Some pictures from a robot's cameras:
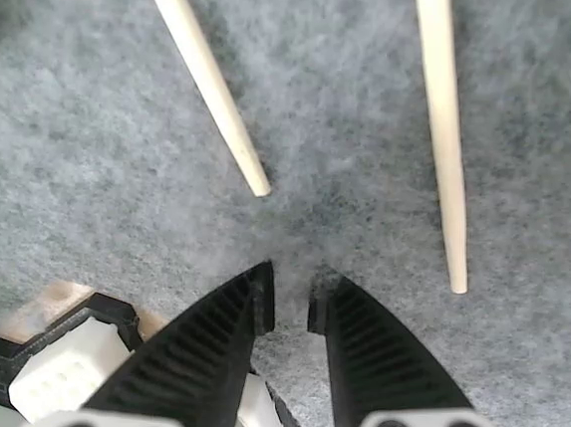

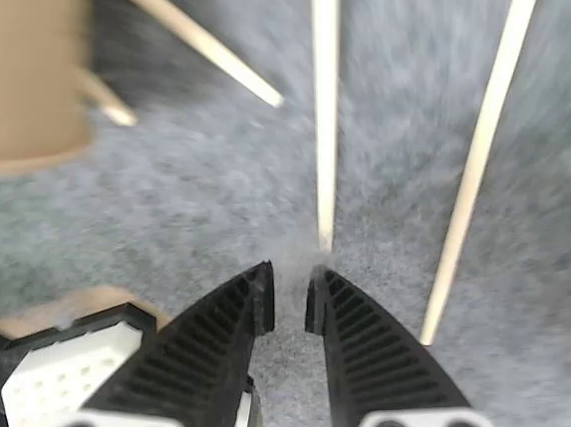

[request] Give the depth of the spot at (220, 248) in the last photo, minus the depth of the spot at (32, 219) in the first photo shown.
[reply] 0.03 m
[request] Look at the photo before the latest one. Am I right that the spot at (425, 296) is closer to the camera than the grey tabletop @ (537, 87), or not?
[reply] no
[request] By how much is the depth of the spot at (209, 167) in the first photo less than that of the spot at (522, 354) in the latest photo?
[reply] 0.07 m
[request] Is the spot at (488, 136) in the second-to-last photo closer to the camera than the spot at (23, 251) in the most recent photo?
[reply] yes
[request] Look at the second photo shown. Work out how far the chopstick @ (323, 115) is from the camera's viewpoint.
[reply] about 0.14 m
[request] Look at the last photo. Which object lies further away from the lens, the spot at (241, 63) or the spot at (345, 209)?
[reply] the spot at (345, 209)
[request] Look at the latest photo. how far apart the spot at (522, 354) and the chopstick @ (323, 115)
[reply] about 0.14 m
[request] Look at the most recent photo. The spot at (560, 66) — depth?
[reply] about 0.14 m
